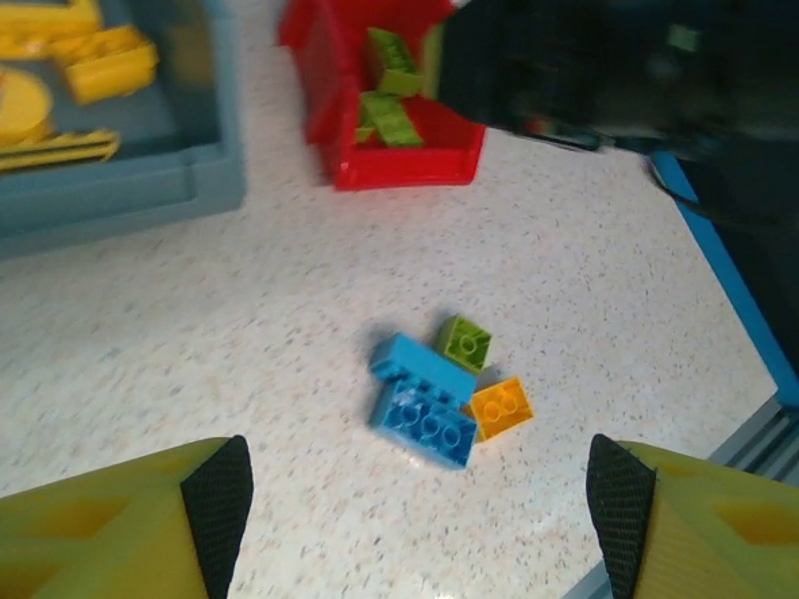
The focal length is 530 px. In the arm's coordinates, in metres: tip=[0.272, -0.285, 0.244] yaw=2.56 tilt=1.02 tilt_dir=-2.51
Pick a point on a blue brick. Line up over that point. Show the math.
Blue brick: at (410, 417)
Where the gripper would land: (206, 504)
Offset right in the image ≈ 0.111 m
Offset up in the image ≈ 0.053 m
Image right, in the arm's axes = (cos(yaw), sin(yaw)) = (cos(2.56), sin(2.56)) = (-0.836, 0.549)
Image up, in the arm's axes = (-sin(yaw), cos(yaw)) = (-0.549, -0.836)
Move = offset right × image right + offset up × image up = 0.111 × (-0.836, 0.549) + 0.053 × (-0.549, -0.836) = (-0.122, 0.017) m
Target = tip + move = (0.272, -0.285) + (-0.122, 0.017) = (0.150, -0.268) m
Length of the move = √((-0.122)² + 0.017²) = 0.123 m
Lined up already (within 0.02 m)? 0.123 ≥ 0.02, so no
